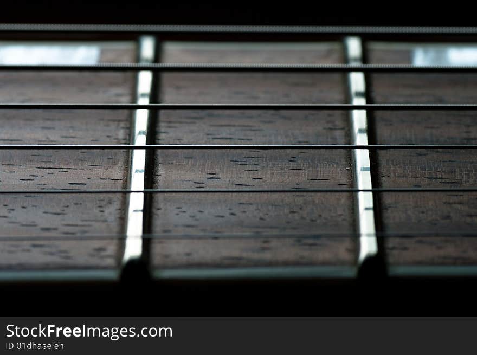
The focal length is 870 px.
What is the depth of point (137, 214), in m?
0.101
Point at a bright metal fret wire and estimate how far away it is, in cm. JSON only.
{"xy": [139, 156], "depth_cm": 10.5}
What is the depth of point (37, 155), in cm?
10.7
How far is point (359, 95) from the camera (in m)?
0.113
